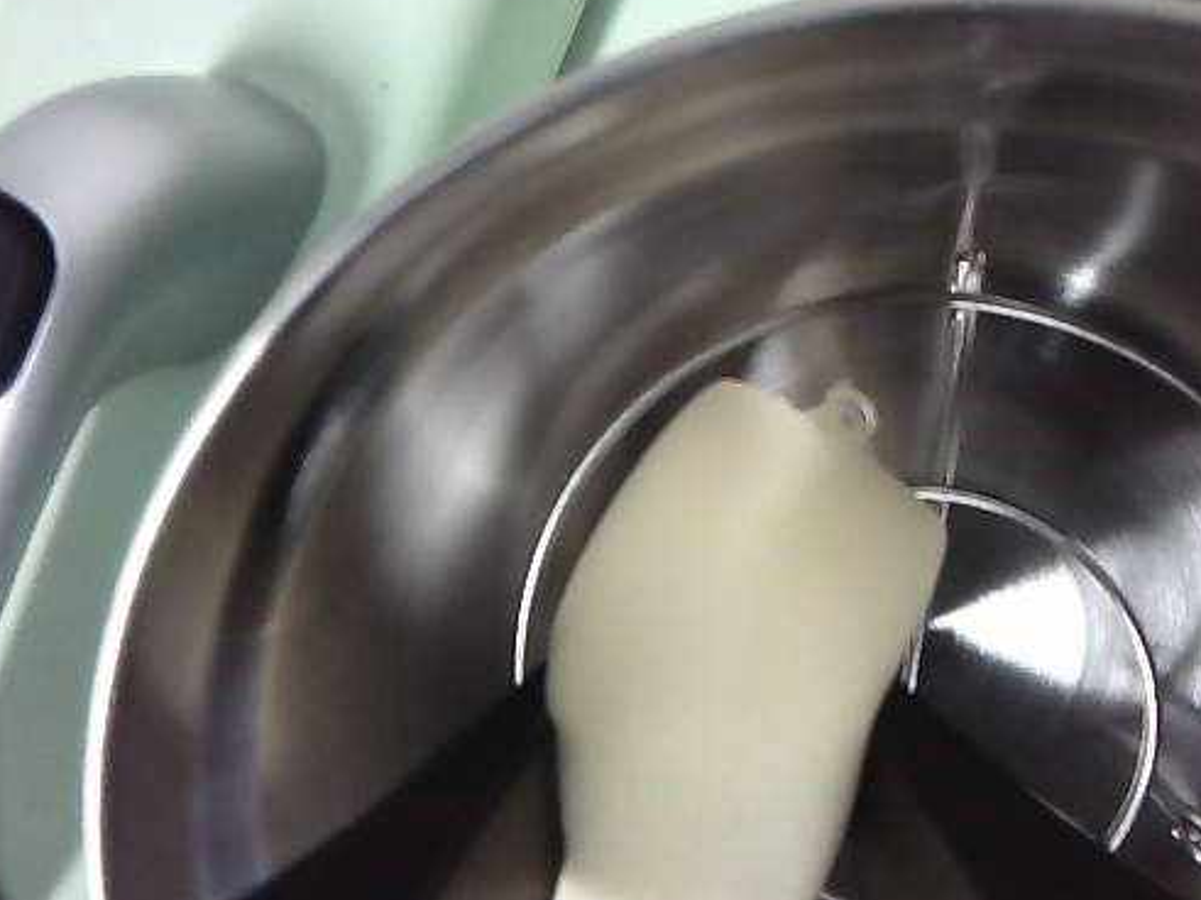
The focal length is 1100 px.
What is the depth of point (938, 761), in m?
0.095
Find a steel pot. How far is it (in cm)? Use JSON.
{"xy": [392, 480], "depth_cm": 12.5}
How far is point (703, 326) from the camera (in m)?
0.144
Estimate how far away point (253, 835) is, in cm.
11.5
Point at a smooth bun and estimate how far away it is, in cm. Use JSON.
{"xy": [732, 688], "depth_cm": 10.4}
